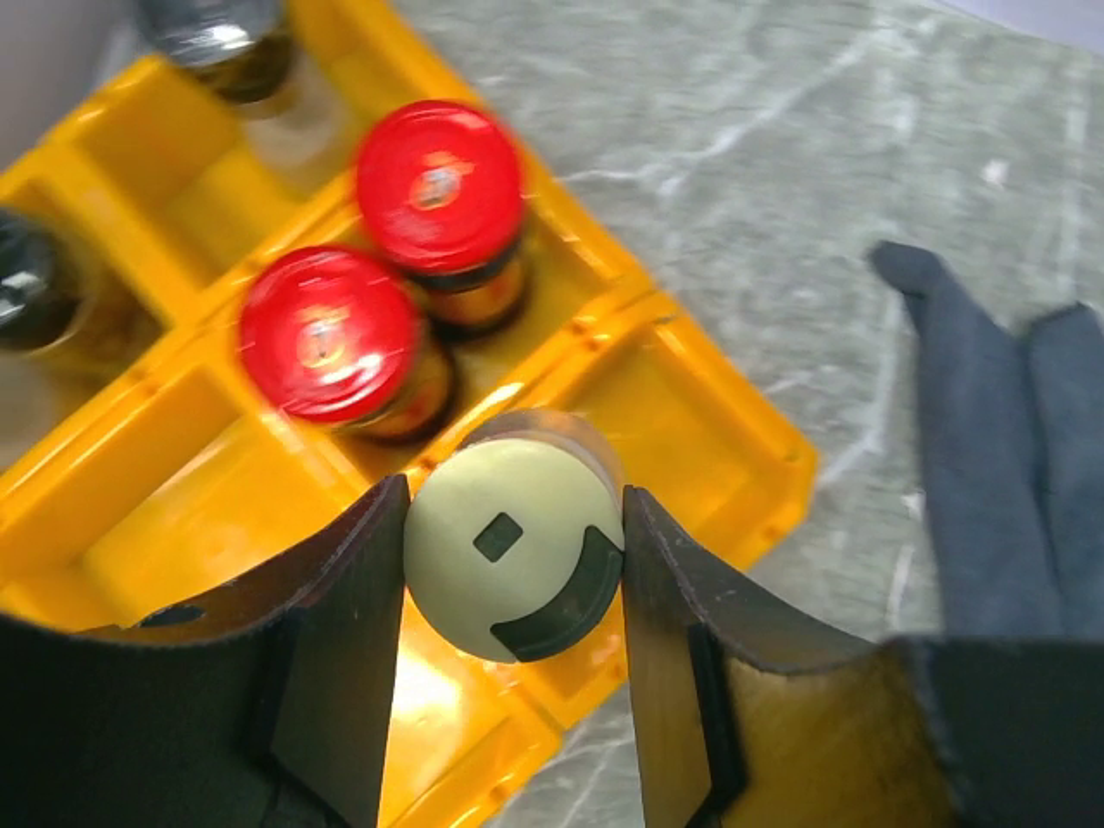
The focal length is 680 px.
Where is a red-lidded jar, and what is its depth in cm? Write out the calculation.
Position in the image: (338, 349)
Edges: (330, 424), (372, 260)
Apparent size = sqrt((372 - 330)^2 + (424 - 260)^2) = 169 px
Actual size ≈ 6.0 cm
Depth = focal length * actual size / apparent size = 680 * 6.0 / 169 = 24.1 cm
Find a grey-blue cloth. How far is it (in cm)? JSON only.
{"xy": [1009, 406], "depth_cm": 35.8}
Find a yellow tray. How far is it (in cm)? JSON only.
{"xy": [175, 482], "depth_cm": 36.7}
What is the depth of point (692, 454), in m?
0.369
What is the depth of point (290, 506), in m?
0.367
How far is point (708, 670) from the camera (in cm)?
6.7
